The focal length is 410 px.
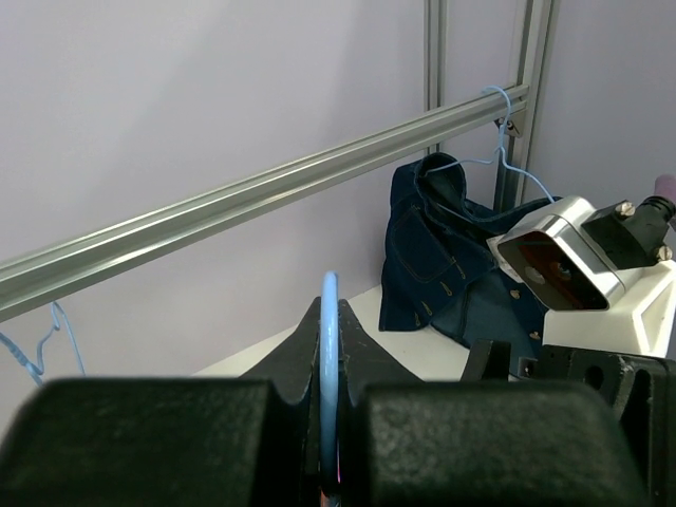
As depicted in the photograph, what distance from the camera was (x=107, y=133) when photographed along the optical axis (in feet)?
1.913

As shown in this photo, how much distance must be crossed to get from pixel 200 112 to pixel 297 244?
0.317 m

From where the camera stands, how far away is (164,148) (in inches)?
24.89

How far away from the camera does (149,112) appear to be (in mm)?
600

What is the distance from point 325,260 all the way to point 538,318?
17.42 inches

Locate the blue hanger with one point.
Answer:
(330,359)

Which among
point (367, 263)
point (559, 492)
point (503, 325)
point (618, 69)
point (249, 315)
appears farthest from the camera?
point (367, 263)

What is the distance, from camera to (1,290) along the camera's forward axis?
271 mm

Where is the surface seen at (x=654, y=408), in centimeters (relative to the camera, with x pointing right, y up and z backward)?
(9.2, -4.4, -11.9)

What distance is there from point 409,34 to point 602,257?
28.93 inches

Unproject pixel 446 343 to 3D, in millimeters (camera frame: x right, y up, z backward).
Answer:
(220, -178, -849)

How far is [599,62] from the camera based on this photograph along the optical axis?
19.29 inches

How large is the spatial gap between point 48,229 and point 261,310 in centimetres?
41.0

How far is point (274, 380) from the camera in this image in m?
0.077

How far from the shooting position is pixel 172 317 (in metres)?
0.770

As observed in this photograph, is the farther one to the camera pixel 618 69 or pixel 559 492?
pixel 618 69

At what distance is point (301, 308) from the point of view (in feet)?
3.056

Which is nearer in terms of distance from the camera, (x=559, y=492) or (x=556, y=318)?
(x=559, y=492)
